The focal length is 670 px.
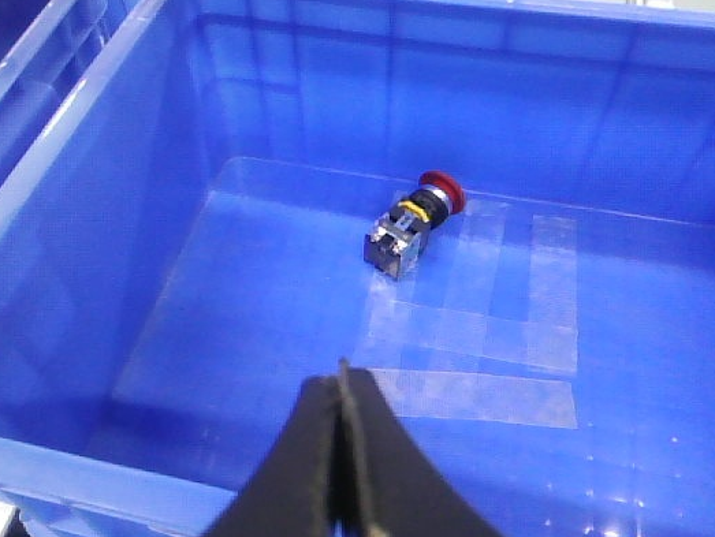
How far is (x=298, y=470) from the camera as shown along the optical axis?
83mm

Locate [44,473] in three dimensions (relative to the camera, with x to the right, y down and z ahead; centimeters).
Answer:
(-10.4, 6.8, 22.5)

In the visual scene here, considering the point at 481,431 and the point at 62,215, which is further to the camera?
the point at 481,431

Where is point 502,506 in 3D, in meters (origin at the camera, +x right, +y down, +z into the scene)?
(0.079, 0.129, 0.380)

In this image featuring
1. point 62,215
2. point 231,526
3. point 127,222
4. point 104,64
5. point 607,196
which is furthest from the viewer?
point 607,196

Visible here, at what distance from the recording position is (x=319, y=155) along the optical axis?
0.514m

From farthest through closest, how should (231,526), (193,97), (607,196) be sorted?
1. (607,196)
2. (193,97)
3. (231,526)

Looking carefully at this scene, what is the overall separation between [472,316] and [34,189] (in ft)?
0.910

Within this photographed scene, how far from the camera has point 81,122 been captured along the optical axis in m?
0.328

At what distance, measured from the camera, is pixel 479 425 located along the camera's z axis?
0.408 meters

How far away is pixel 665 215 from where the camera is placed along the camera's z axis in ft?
1.617

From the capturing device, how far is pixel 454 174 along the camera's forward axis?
502 mm

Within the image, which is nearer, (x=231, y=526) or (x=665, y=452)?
(x=231, y=526)

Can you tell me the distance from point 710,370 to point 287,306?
0.265 meters

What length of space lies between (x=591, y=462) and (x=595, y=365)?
6.3cm

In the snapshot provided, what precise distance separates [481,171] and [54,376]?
0.315 m

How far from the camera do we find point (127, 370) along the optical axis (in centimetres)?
41.9

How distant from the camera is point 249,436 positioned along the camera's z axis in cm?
40.0

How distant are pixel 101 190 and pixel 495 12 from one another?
0.244 m

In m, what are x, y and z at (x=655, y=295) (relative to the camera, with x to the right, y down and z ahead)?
(0.197, 0.018, 0.460)

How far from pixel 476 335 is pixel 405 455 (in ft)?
1.195

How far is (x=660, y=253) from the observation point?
18.92 inches

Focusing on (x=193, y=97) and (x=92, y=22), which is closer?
(x=92, y=22)
